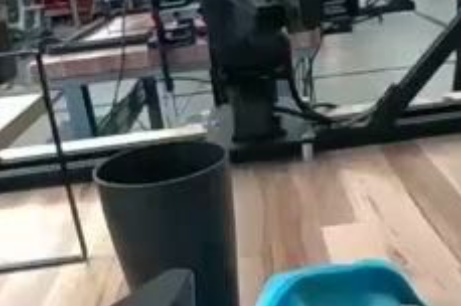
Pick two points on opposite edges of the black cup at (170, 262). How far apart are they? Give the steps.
Actual span ~ 6.7 cm
Endpoints: (126, 275), (237, 245)
Span in the image = sqrt((237 - 126)**2 + (275 - 245)**2) = 115 px
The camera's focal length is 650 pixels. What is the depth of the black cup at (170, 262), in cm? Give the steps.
Depth = focal length * actual span / span in the image = 650 * 6.7 / 115 = 37.9 cm
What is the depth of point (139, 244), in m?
0.36
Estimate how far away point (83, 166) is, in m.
0.79
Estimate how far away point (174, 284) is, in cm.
9.8
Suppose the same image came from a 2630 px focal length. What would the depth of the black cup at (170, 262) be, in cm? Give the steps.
Depth = focal length * actual span / span in the image = 2630 * 6.7 / 115 = 153.2 cm
